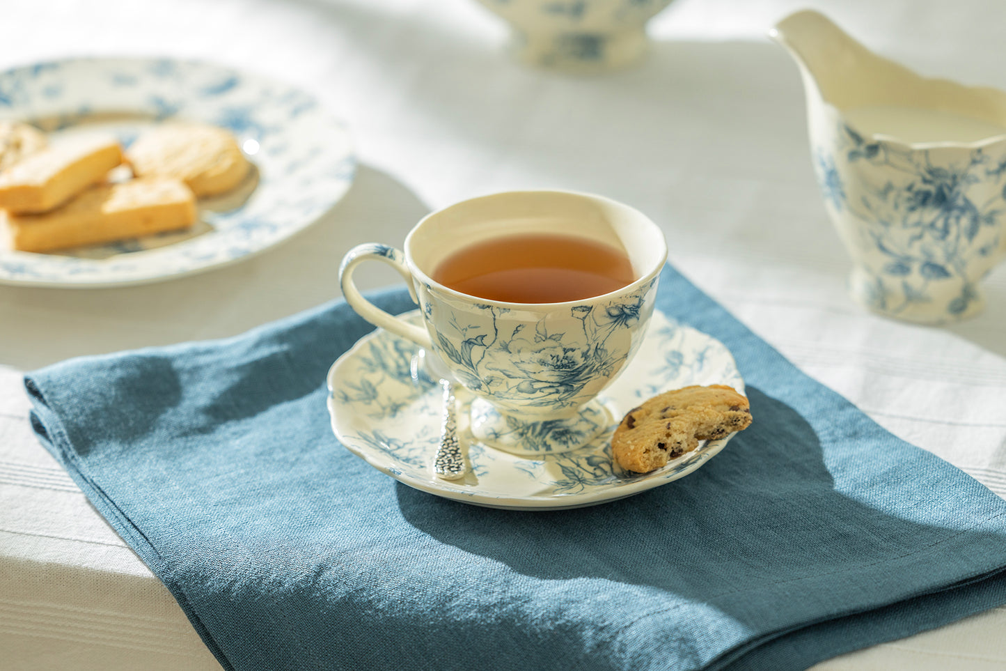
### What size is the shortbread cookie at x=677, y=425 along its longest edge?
Roughly 5.0 centimeters.

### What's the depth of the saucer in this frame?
Roughly 48.6 centimeters.

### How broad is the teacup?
Roughly 9.4 centimeters.

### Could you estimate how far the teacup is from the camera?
Roughly 46.8 centimeters.

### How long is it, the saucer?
Roughly 15.2 centimeters.

